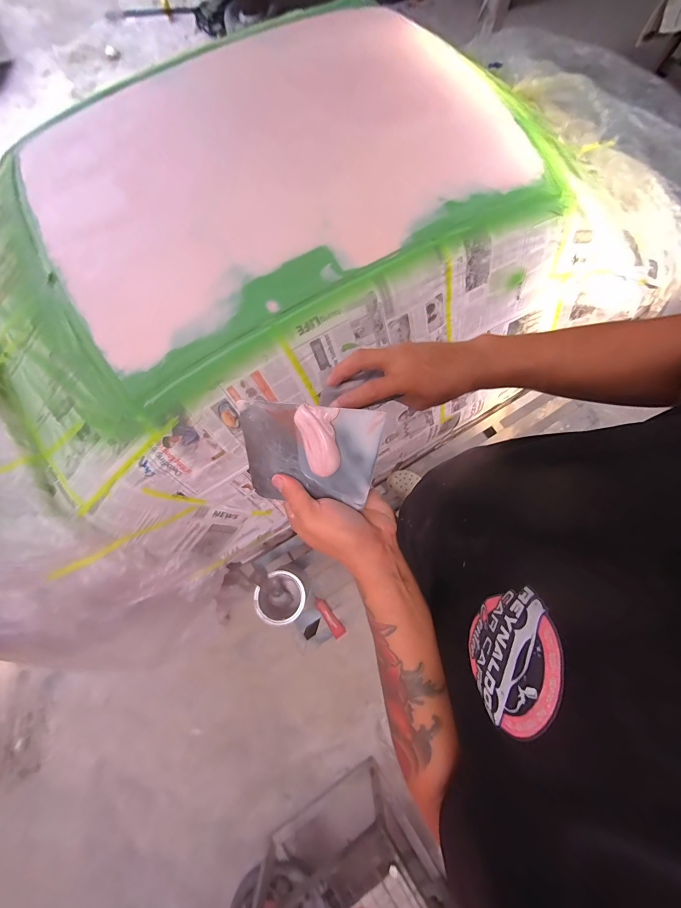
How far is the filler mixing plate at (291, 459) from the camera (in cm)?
29.6
